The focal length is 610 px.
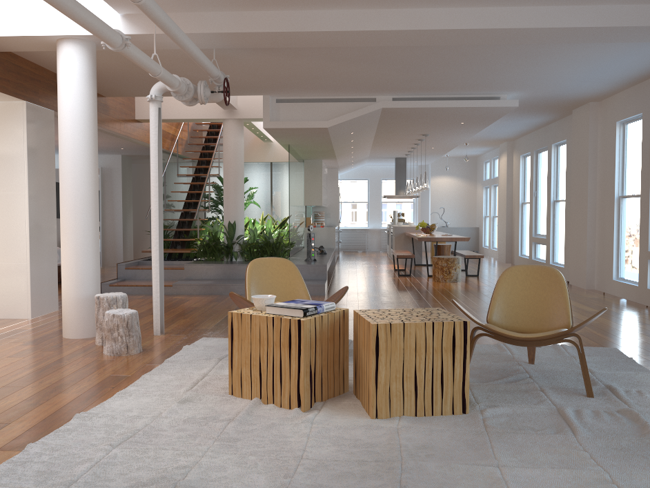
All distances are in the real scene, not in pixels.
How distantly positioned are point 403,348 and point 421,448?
573 mm

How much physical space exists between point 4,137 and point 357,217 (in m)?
12.7

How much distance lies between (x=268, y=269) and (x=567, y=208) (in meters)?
6.75

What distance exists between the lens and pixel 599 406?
348 cm

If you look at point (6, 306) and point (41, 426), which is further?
point (6, 306)

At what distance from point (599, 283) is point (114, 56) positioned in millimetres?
7037

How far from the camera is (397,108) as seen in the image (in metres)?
8.28

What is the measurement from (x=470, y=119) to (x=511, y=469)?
7385 mm

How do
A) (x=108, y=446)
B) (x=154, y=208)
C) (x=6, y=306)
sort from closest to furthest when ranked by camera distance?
(x=108, y=446) → (x=154, y=208) → (x=6, y=306)

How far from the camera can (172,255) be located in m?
10.1

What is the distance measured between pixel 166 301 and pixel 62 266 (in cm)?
239

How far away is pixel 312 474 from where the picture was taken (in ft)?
8.44

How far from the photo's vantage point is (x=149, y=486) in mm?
2405

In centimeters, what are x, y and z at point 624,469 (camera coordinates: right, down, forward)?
(128, 96, 262)

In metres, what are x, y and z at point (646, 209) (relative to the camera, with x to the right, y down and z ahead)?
(3.87, -0.41, 7.37)

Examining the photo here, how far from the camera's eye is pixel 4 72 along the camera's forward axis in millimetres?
5926

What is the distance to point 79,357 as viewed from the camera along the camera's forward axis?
4706 mm

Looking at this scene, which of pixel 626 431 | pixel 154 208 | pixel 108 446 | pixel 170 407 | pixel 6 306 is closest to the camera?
pixel 108 446

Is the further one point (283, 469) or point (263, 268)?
point (263, 268)

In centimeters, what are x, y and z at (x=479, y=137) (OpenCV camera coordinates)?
(325, -224, 1289)

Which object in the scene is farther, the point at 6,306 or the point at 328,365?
the point at 6,306

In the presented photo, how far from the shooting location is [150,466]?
2.65 meters

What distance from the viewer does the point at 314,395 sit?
11.4 feet
